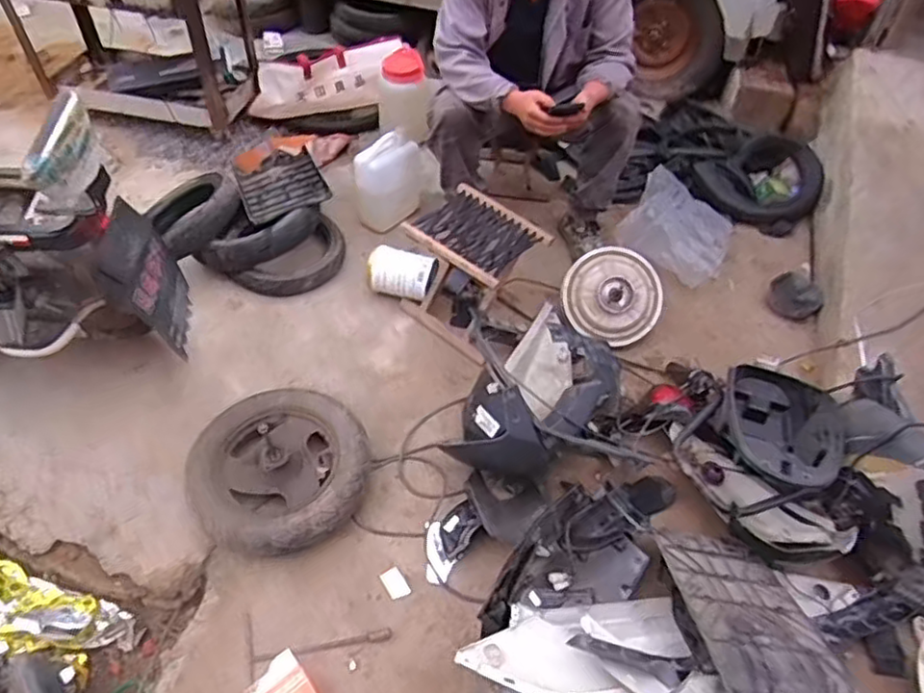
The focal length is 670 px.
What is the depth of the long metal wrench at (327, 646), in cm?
137.5
